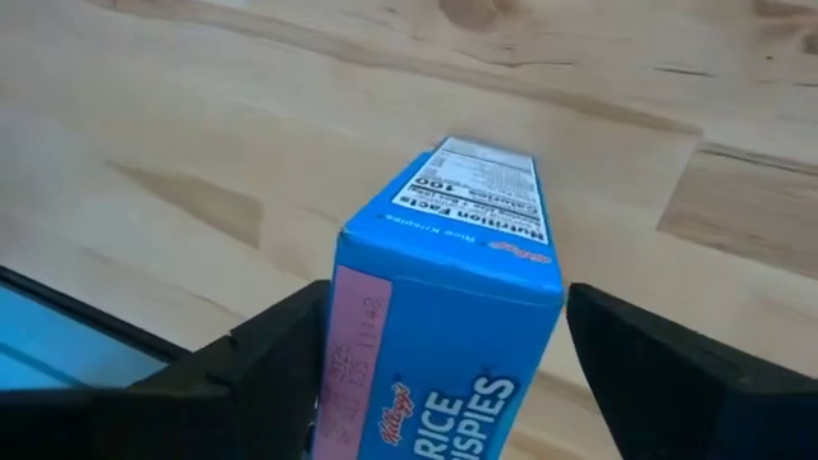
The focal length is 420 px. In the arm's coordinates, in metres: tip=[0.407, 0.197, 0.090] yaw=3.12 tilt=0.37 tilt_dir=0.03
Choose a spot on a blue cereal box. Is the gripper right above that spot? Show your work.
Blue cereal box: pixel (447, 302)
Going straight down, the gripper lands at: (457, 301)
Error right in the image ~ 0.006 m, after correcting for the viewing angle (in raw pixels, the point is left of the landing spot)
Error up in the image ~ 0.016 m
Image right, in the arm's axes = (cos(yaw), sin(yaw)) = (cos(3.12), sin(3.12)) = (-1.000, 0.022)
Image up, in the arm's axes = (-sin(yaw), cos(yaw)) = (-0.022, -1.000)
Move = error right * image right + error up * image up = 0.006 * (-1.000, 0.022) + 0.016 * (-0.022, -1.000) = (-0.006, -0.016) m
Target = tip + move = (0.407, 0.197) + (-0.006, -0.016) = (0.401, 0.181) m
Length of the move = sqrt((-0.006)**2 + (-0.016)**2) = 0.017 m
Lined up (within 0.02 m)? 0.017 < 0.02, so yes
